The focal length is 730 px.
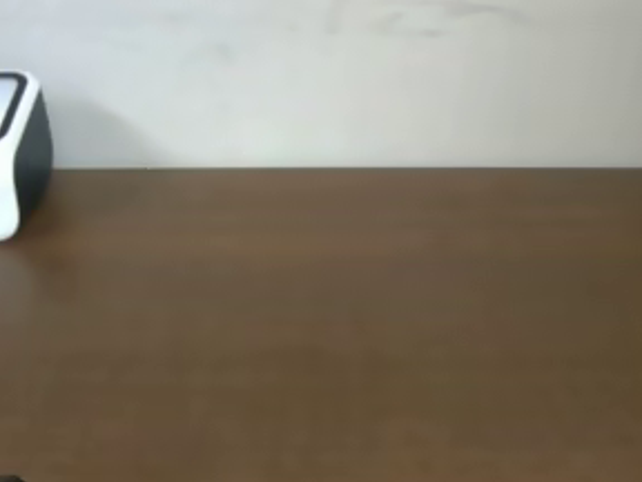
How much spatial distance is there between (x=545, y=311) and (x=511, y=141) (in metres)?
0.228

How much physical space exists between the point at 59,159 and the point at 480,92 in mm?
364

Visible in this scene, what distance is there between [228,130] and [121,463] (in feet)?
1.143

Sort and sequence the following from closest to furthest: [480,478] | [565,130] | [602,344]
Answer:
1. [480,478]
2. [602,344]
3. [565,130]

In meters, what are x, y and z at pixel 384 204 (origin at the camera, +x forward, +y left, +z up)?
(0.568, -0.051, 0.029)

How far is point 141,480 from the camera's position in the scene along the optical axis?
1.070 ft

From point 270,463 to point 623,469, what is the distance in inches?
6.33

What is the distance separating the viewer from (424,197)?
0.575 m

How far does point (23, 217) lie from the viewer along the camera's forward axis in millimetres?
540

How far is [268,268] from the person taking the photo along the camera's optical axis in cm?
48.5

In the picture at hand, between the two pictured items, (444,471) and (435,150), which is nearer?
(444,471)

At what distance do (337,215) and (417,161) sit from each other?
118mm

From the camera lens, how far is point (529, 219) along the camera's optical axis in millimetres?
539

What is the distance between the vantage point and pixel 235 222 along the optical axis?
54.7cm

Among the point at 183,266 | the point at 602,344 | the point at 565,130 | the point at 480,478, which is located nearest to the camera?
the point at 480,478

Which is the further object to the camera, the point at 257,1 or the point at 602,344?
the point at 257,1

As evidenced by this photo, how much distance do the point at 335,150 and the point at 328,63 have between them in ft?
0.248

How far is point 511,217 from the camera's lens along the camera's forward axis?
544 mm

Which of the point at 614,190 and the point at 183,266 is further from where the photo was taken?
the point at 614,190

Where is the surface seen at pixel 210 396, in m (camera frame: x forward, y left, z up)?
(0.375, 0.055, -0.079)

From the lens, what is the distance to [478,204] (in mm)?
565

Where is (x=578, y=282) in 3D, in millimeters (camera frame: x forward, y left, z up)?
(460, -169, -27)

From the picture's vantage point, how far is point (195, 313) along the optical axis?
44.2 centimetres
